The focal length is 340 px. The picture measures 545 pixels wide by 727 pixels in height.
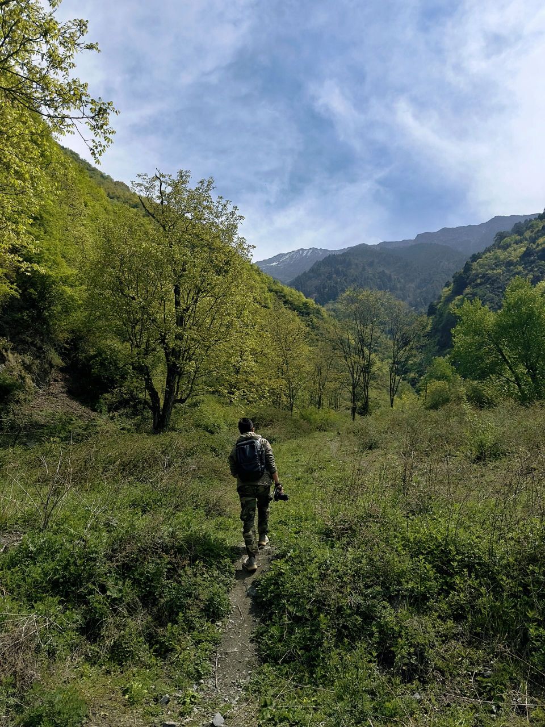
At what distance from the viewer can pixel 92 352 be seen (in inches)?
802

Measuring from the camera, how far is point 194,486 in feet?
28.1

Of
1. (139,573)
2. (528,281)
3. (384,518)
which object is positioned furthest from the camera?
(528,281)

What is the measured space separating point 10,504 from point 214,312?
11048 mm

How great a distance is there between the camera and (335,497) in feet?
25.5

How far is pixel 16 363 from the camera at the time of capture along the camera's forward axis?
17.0 m

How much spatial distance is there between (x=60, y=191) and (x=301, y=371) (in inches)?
983

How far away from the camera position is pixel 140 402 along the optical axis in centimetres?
2022

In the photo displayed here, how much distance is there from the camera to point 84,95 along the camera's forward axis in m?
7.26

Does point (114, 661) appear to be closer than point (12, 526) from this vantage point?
Yes

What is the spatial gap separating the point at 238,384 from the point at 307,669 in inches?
521

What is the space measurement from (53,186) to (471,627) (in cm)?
1288

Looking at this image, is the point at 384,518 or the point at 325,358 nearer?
the point at 384,518

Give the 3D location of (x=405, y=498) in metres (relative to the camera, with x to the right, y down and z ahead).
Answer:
(2.69, 2.75, 6.98)

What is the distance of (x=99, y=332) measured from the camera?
53.0 ft

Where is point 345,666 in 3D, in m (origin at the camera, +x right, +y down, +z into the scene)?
(0.83, 3.43, 3.90)

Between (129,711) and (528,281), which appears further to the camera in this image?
(528,281)

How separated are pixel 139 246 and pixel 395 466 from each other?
1292cm

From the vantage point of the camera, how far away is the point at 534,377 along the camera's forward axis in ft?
86.0

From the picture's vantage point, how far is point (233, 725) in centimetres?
334

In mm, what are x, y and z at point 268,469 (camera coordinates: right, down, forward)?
(-69, 1985, 6422)

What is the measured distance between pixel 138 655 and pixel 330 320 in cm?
4622

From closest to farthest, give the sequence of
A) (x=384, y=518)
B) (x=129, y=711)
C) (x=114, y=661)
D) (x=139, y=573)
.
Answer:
(x=129, y=711), (x=114, y=661), (x=139, y=573), (x=384, y=518)
